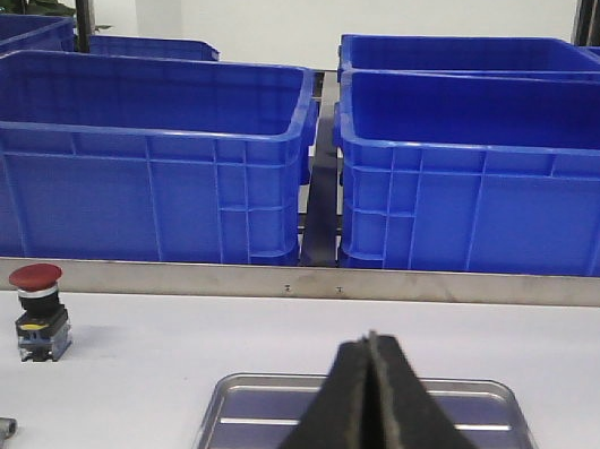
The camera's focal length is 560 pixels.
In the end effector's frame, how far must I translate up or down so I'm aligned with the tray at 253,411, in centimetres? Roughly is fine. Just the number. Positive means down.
21
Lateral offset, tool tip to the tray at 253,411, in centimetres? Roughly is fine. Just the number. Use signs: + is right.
-9
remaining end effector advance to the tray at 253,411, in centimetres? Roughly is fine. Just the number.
25
